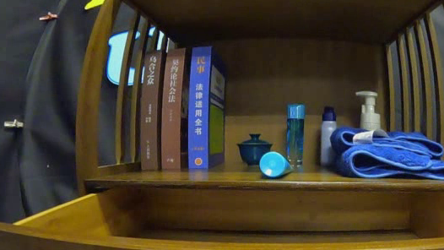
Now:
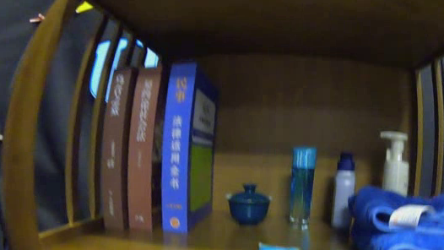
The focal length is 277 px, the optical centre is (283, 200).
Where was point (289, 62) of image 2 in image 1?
[281, 39]
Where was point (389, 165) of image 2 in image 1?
[364, 116]
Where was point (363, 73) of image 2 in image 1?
[343, 46]
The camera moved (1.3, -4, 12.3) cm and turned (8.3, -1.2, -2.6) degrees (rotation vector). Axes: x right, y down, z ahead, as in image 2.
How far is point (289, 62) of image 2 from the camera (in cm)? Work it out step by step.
In image 1: (281, 39)
Lens distortion: too large to triangulate
Estimated depth ~ 47.6 cm
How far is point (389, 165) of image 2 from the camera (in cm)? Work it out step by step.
In image 1: (364, 116)
Lens distortion: too large to triangulate
Estimated depth ~ 41.0 cm
